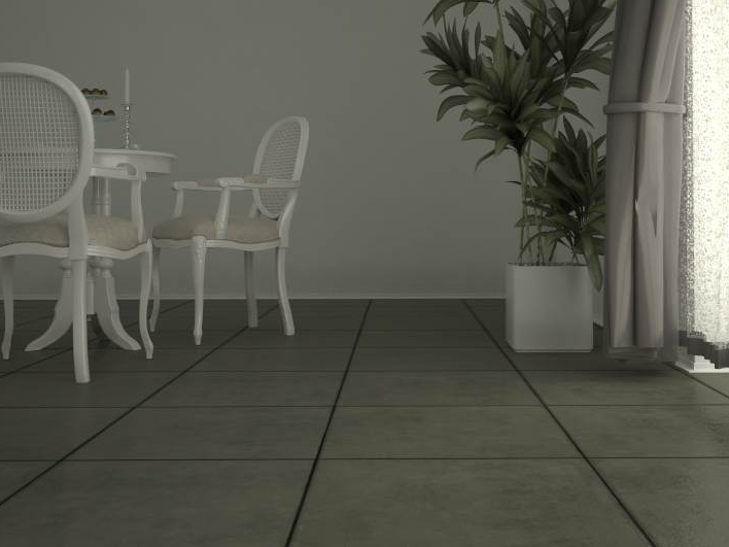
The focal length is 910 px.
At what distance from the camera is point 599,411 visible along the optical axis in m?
2.60

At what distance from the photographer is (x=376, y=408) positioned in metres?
2.68

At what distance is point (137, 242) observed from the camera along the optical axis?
3.47 m

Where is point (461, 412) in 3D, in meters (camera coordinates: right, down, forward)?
(0.28, 0.39, 2.61)

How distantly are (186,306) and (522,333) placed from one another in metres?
2.72

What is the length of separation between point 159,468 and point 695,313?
1.82m

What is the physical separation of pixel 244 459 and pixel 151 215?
4419 millimetres

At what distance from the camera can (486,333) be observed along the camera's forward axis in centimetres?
437

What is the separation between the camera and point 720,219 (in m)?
2.78

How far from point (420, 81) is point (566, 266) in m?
2.83

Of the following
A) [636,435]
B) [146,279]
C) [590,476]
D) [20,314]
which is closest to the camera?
[590,476]

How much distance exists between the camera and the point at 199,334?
4.02m

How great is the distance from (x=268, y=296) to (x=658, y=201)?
3.69m

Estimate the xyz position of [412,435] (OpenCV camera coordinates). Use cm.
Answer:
(12, 41, 235)

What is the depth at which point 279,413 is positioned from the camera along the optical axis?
8.60ft

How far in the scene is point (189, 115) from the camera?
20.5ft

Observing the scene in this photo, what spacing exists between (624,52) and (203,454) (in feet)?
6.04

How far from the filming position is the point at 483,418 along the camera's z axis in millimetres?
2526

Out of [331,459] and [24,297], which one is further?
[24,297]

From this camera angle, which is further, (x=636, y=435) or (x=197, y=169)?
(x=197, y=169)

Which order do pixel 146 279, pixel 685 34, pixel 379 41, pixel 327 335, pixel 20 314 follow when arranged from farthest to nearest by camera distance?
pixel 379 41 → pixel 20 314 → pixel 327 335 → pixel 146 279 → pixel 685 34

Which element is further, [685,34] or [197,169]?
[197,169]

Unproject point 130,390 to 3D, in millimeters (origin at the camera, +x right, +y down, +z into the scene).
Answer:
(-748, 372, 2990)
